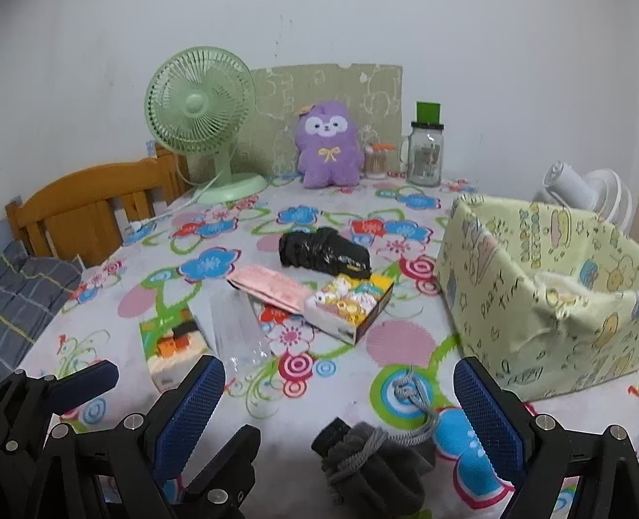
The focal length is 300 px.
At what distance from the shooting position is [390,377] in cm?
20.0

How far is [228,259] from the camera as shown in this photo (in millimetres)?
373

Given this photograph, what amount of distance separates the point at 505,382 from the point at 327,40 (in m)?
0.752

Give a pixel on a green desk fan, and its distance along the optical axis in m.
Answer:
(202, 111), 0.458 m

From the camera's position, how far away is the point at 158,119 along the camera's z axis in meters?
0.467

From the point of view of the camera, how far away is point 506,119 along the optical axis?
63.4 centimetres

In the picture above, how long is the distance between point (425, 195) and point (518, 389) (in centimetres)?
47.1

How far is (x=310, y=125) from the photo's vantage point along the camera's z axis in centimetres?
61.0

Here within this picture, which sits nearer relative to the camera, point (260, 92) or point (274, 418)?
point (274, 418)

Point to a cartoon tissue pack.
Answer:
[351,308]

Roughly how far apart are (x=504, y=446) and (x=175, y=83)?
62.0 cm

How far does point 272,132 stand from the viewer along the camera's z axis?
2.289ft

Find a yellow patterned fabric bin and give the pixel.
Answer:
(557,284)

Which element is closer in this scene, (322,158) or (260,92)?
(322,158)

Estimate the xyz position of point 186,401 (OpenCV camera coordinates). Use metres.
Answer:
(-0.044, 0.044, 0.080)

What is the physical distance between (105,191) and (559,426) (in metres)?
1.013

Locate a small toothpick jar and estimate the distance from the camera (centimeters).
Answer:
(376,159), 64.2 centimeters

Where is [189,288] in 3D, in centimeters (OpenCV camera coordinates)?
(-15.2, 3.1, 32.0)

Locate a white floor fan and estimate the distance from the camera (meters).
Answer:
(586, 193), 0.532 meters

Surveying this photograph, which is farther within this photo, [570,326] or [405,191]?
[405,191]

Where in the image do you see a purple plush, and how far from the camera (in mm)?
[328, 145], 592 mm

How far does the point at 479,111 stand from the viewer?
0.635 metres

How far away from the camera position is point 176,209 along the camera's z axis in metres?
0.575
